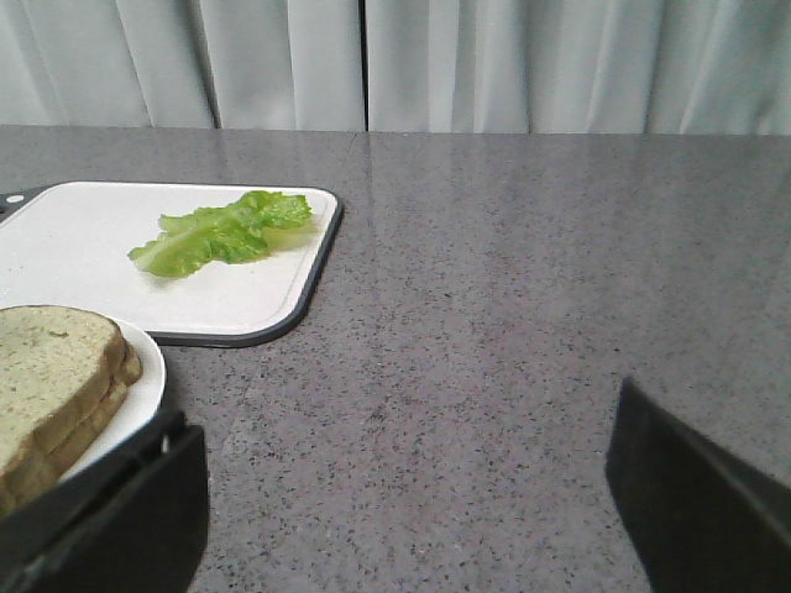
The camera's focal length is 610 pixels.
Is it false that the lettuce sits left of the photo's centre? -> no
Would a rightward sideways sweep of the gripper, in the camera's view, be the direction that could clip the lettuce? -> no
